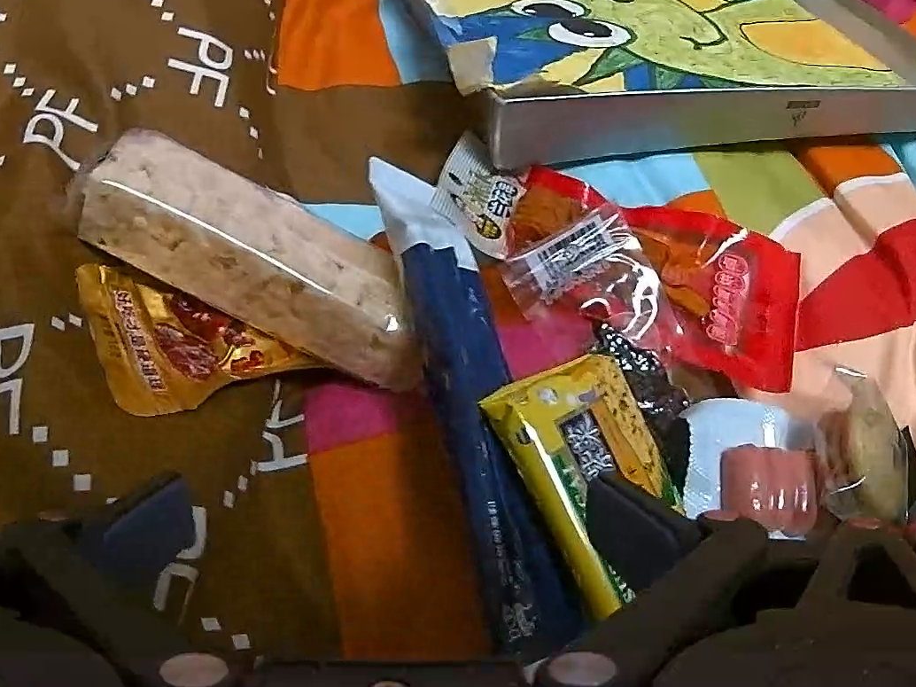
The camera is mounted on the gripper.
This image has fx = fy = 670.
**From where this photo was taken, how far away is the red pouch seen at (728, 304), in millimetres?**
~241 mm

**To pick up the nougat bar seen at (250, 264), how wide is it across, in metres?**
~0.043 m

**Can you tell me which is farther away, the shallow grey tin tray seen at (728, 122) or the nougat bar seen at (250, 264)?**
The shallow grey tin tray

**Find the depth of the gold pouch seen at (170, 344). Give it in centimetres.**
~20.3 cm

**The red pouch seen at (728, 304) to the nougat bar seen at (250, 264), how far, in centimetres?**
~18.4 cm

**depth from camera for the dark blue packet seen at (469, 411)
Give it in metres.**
~0.186 m

